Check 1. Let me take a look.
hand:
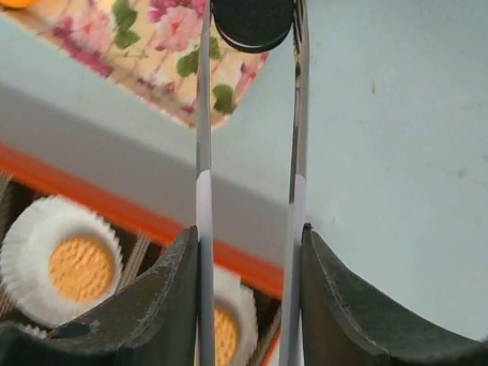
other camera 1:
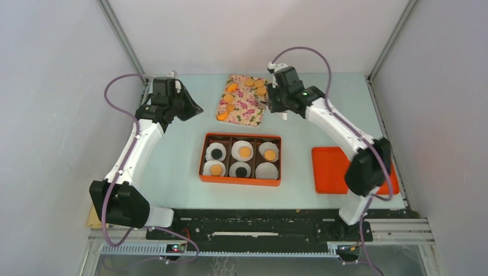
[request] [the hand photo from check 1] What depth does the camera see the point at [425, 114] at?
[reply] 13.0 inches
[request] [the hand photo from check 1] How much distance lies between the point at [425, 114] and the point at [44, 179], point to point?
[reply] 10.6 inches
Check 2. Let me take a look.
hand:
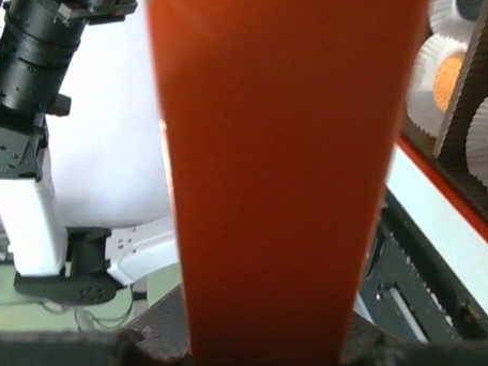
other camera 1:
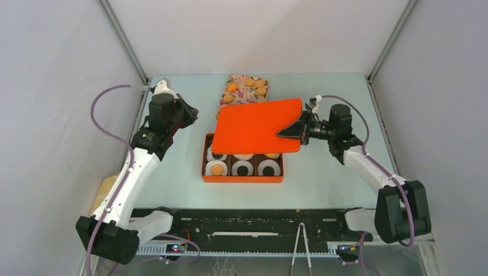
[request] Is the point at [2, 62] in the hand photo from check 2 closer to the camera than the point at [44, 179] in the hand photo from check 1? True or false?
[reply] false
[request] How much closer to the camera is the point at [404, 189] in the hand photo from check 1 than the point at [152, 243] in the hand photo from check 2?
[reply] 10.7 inches
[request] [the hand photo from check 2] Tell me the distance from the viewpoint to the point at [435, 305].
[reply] 17.3 inches
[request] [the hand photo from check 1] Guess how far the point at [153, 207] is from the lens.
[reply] 13.8 inches
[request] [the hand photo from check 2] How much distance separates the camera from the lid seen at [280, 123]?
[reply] 1.7 inches
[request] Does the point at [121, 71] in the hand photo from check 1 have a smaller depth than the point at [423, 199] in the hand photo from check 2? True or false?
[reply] true
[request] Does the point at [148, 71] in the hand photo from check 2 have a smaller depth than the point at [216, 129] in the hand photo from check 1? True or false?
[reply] false
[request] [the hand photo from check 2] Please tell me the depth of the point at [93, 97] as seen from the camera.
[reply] 31.7 inches
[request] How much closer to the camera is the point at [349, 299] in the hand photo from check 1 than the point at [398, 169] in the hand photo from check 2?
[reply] 16.4 inches
